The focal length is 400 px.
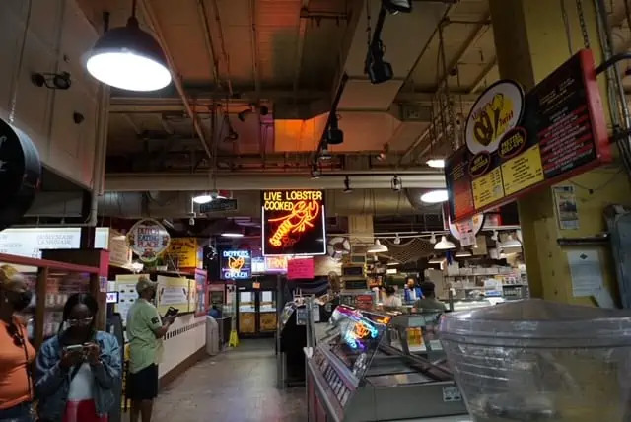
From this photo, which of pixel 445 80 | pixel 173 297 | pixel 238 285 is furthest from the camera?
pixel 238 285

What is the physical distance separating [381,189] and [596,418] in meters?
7.95

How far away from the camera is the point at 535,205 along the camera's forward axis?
2.61 meters

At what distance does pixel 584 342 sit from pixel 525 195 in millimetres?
1919

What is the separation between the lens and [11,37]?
9.07 ft

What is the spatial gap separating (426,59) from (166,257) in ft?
30.9

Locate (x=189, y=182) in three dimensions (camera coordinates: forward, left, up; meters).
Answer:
(6.72, 2.10, 0.47)

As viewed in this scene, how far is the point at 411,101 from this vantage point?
599 cm

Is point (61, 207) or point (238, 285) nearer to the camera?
point (61, 207)

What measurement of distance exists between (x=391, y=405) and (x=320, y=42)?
4.19 meters

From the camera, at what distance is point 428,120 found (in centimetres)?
594

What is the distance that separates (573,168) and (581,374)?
55.5 inches

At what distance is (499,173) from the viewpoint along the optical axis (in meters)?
2.68

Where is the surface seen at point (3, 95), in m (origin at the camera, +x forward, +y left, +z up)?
(2.67, 2.07, 0.77)

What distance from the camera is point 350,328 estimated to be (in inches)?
146

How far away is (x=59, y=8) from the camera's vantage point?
342 centimetres

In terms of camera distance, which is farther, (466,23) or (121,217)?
(121,217)

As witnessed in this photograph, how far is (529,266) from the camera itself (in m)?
2.69

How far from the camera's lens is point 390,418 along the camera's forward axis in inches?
87.9

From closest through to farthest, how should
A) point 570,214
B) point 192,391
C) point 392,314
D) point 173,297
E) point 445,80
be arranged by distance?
point 570,214 → point 392,314 → point 445,80 → point 192,391 → point 173,297

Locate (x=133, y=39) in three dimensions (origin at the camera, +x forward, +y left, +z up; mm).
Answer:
(2537, 1148, 1080)

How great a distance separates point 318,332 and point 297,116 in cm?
334

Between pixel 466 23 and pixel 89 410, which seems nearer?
pixel 89 410
